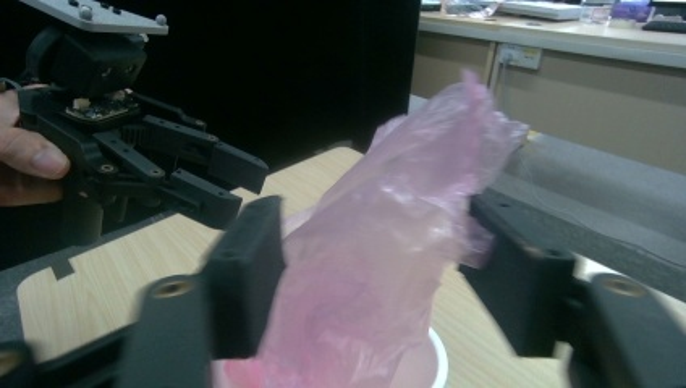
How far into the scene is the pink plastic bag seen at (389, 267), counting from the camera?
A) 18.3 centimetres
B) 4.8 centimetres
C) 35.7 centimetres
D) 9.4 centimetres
D)
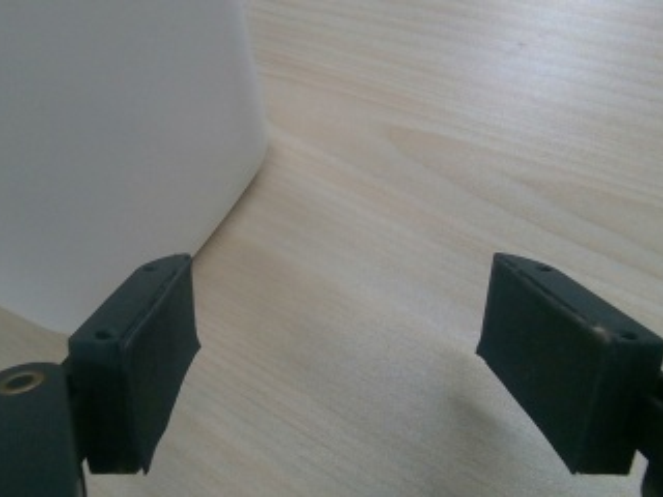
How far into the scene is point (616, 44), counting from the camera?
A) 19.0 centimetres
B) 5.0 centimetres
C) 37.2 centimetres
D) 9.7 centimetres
A)
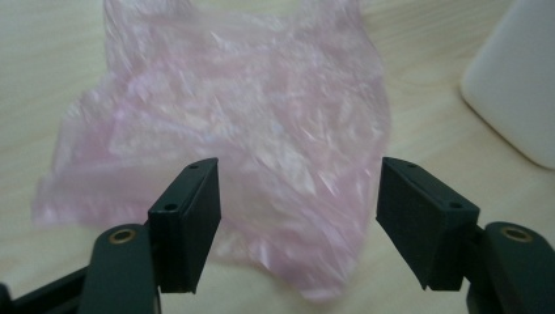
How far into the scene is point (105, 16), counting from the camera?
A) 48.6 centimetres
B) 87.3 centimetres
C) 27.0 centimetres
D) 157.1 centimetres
C)
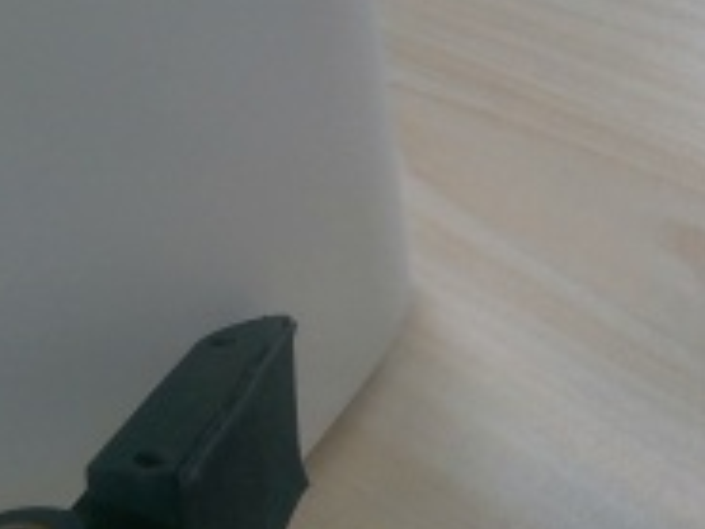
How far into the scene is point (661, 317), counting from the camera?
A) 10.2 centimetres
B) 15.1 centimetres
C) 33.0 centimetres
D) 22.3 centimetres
B)
